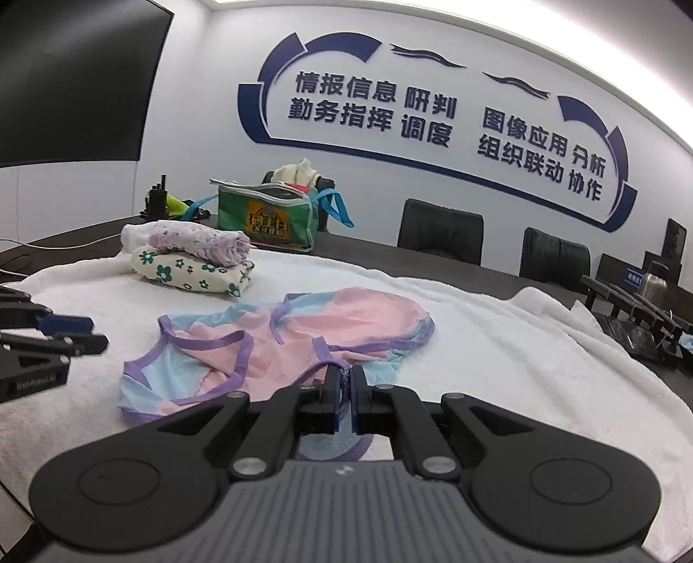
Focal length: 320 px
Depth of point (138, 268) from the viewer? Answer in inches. 17.4
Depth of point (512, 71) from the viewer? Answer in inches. 82.2
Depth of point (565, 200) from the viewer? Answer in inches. 93.7
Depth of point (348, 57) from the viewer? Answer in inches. 88.7
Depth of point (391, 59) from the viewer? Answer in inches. 87.3
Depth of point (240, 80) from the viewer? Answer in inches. 94.1
